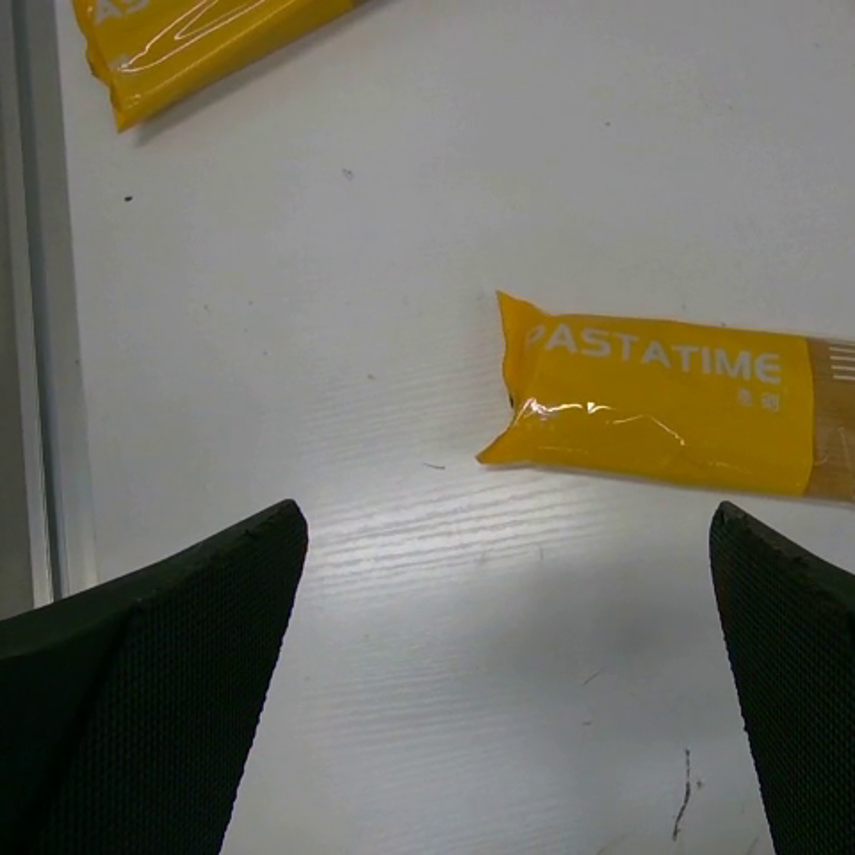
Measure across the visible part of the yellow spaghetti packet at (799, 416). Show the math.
Physical size ~ 7.9 cm
Endpoints: (790, 494), (809, 338)
Apparent size = sqrt((809 - 790)**2 + (494 - 338)**2) = 157 px
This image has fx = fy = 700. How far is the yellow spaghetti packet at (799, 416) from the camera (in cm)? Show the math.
Depth = focal length * physical size / apparent size = 700 * 7.9 / 157 = 35.2 cm
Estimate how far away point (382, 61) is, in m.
0.392
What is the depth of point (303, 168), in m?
0.381
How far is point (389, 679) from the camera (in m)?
0.333
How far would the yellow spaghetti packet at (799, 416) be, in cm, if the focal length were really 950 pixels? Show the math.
Depth = focal length * physical size / apparent size = 950 * 7.9 / 157 = 47.8 cm
